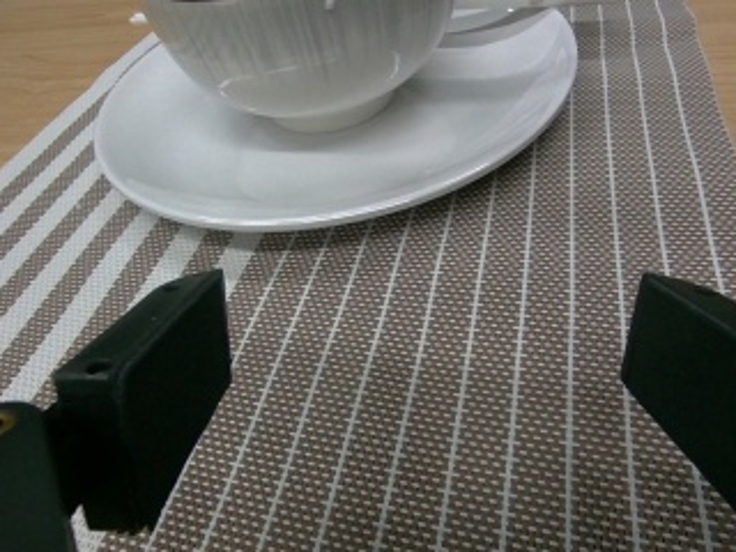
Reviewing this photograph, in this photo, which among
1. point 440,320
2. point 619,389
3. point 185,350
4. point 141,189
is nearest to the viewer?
point 185,350

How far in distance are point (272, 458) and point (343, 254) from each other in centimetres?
6.8

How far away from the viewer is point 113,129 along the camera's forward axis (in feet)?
0.68

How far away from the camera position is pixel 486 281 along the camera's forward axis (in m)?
0.15

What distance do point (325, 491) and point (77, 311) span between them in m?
0.11

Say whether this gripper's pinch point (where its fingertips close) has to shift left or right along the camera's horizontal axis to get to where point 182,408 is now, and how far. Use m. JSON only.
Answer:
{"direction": "left", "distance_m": 0.039}

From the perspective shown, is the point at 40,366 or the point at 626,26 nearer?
the point at 40,366

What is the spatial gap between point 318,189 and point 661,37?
0.551ft

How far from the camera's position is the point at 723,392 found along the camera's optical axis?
72 millimetres

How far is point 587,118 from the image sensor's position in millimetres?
188

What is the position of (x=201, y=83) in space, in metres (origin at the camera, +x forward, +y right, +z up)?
(0.178, -0.059, 0.068)

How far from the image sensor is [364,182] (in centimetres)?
17.8

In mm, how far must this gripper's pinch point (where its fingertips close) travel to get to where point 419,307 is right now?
33

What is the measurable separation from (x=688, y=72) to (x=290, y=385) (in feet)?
0.64

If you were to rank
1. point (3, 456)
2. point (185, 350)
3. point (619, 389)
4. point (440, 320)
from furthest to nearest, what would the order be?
point (440, 320) > point (619, 389) > point (185, 350) > point (3, 456)

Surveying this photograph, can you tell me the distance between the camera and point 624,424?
0.372ft

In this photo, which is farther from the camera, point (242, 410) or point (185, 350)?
point (242, 410)

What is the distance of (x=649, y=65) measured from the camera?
0.668 ft

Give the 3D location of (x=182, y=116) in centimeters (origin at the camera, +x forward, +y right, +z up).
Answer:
(22.5, -8.3, 7.2)

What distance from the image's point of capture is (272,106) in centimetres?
17.3

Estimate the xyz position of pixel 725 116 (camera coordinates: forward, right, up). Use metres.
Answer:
(0.176, 0.128, 0.057)

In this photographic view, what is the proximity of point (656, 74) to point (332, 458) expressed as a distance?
19.4cm

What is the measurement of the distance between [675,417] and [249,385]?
0.10m

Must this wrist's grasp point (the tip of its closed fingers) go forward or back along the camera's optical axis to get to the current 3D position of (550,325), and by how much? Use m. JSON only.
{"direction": "forward", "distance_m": 0.021}

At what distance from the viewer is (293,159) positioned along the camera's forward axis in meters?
0.20

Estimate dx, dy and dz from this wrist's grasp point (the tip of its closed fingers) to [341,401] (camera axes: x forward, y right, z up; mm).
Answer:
(17, -18, -26)

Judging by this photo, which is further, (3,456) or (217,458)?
(217,458)
